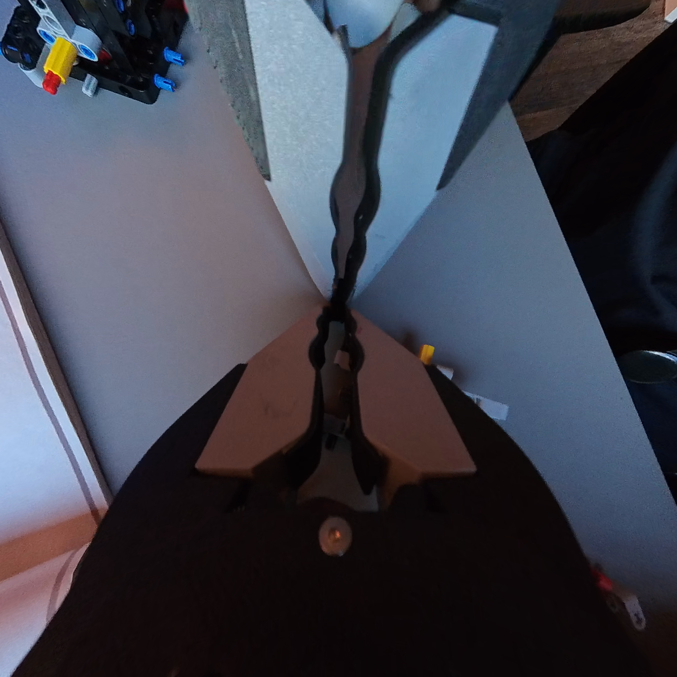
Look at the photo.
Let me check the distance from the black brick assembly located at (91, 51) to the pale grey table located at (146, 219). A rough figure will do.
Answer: It comes to 7 centimeters.
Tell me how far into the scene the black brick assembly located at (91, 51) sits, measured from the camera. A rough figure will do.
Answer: Depth: 13 centimeters.
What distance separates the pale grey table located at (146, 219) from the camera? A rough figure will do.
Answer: Estimated at 14 centimeters.
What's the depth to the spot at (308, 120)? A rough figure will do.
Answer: 8 centimeters, roughly.
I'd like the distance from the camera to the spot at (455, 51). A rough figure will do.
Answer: The camera is 7 centimeters from the spot at (455, 51).
